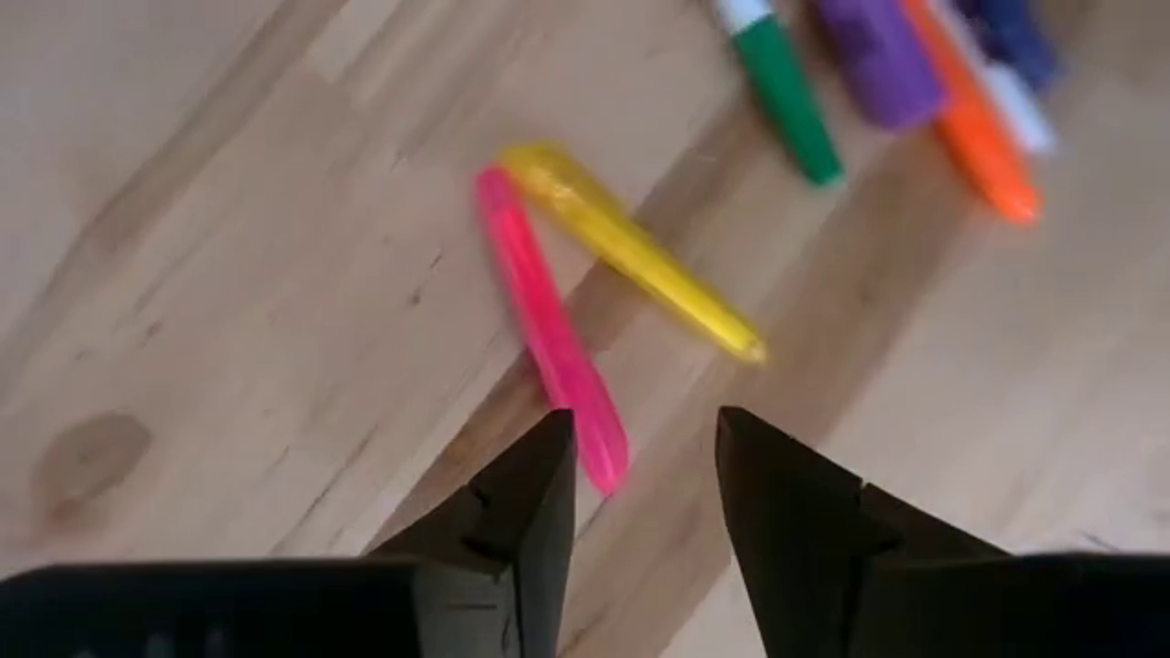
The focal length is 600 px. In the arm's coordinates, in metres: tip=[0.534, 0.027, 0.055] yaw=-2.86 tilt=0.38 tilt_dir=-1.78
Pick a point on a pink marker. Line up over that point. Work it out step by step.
Pink marker: at (547, 329)
Going straight down, the gripper lands at: (598, 393)
Gap right in the picture ≈ -0.014 m
Gap up in the picture ≈ 0.017 m
Picture right, in the arm's axes = (cos(yaw), sin(yaw)) = (cos(-2.86), sin(-2.86)) = (-0.961, -0.278)
Picture up, in the arm's axes = (-sin(yaw), cos(yaw)) = (0.278, -0.961)
Move = gap right · picture right + gap up · picture up = -0.014 · (-0.961, -0.278) + 0.017 · (0.278, -0.961) = (0.018, -0.012) m
Goal = tip + move = (0.534, 0.027) + (0.018, -0.012) = (0.552, 0.015) m
Length of the move = √(0.018² + (-0.012)²) = 0.022 m
Already lined up (within 0.02 m)? 0.022 ≥ 0.02, so no
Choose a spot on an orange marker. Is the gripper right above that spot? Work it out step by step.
Orange marker: at (980, 134)
Going straight down, the gripper lands at: (598, 393)
Gap right in the picture ≈ 0.109 m
Gap up in the picture ≈ 0.071 m
Picture right, in the arm's axes = (cos(yaw), sin(yaw)) = (cos(-2.86), sin(-2.86)) = (-0.961, -0.278)
Picture up, in the arm's axes = (-sin(yaw), cos(yaw)) = (0.278, -0.961)
Move = gap right · picture right + gap up · picture up = 0.109 · (-0.961, -0.278) + 0.071 · (0.278, -0.961) = (-0.085, -0.099) m
Goal = tip + move = (0.534, 0.027) + (-0.085, -0.099) = (0.449, -0.072) m
Length of the move = √((-0.085)² + (-0.099)²) = 0.130 m
Lined up (within 0.02 m)? 0.130 ≥ 0.02, so no
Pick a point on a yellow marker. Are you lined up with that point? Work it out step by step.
Yellow marker: at (629, 254)
Going straight down, the gripper lands at: (598, 393)
Gap right in the picture ≈ 0.007 m
Gap up in the picture ≈ 0.036 m
Picture right, in the arm's axes = (cos(yaw), sin(yaw)) = (cos(-2.86), sin(-2.86)) = (-0.961, -0.278)
Picture up, in the arm's axes = (-sin(yaw), cos(yaw)) = (0.278, -0.961)
Move = gap right · picture right + gap up · picture up = 0.007 · (-0.961, -0.278) + 0.036 · (0.278, -0.961) = (0.003, -0.037) m
Goal = tip + move = (0.534, 0.027) + (0.003, -0.037) = (0.537, -0.010) m
Length of the move = √(0.003² + (-0.037)²) = 0.037 m
Lined up (within 0.02 m)? 0.037 ≥ 0.02, so no
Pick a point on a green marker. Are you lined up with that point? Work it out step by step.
Green marker: at (783, 92)
Going straight down, the gripper lands at: (598, 393)
Gap right in the picture ≈ 0.049 m
Gap up in the picture ≈ 0.080 m
Picture right, in the arm's axes = (cos(yaw), sin(yaw)) = (cos(-2.86), sin(-2.86)) = (-0.961, -0.278)
Picture up, in the arm's axes = (-sin(yaw), cos(yaw)) = (0.278, -0.961)
Move = gap right · picture right + gap up · picture up = 0.049 · (-0.961, -0.278) + 0.080 · (0.278, -0.961) = (-0.025, -0.091) m
Goal = tip + move = (0.534, 0.027) + (-0.025, -0.091) = (0.509, -0.064) m
Length of the move = √((-0.025)² + (-0.091)²) = 0.094 m
Lined up (within 0.02 m)? 0.094 ≥ 0.02, so no
